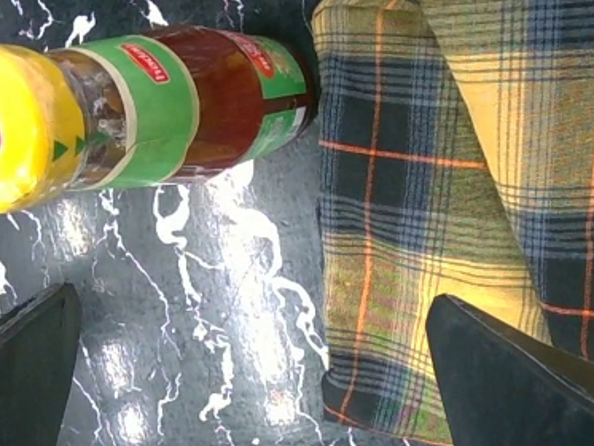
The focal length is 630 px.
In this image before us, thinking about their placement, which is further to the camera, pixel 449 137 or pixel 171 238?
pixel 171 238

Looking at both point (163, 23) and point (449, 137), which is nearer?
point (449, 137)

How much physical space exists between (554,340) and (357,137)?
112 mm

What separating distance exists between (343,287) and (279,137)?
0.256ft

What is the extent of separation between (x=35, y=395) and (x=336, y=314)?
0.183m

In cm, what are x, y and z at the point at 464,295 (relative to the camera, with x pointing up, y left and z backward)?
(-3.0, -6.9, -26.3)

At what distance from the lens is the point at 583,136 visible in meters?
0.223

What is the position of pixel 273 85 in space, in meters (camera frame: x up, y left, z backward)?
(0.049, 0.009, -0.224)

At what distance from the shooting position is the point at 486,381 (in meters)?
0.116

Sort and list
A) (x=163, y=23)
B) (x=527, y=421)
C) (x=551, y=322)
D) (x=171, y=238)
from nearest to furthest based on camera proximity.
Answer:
1. (x=527, y=421)
2. (x=551, y=322)
3. (x=163, y=23)
4. (x=171, y=238)

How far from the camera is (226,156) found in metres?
0.198

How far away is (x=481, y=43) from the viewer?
223 mm

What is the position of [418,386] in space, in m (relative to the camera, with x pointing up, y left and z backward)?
(-0.073, -0.054, -0.282)

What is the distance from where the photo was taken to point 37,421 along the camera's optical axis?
11.8 cm

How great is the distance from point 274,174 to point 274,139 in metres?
0.062

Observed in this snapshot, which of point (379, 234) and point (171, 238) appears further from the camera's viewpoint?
point (171, 238)

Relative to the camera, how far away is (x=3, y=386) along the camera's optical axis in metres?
0.103

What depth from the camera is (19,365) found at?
0.110 meters

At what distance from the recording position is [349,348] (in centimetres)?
28.7

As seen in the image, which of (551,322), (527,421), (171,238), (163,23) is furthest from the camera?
(171,238)

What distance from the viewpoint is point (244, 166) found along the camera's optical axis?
0.999 feet

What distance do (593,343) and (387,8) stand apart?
15.1 cm

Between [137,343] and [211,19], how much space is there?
0.582ft
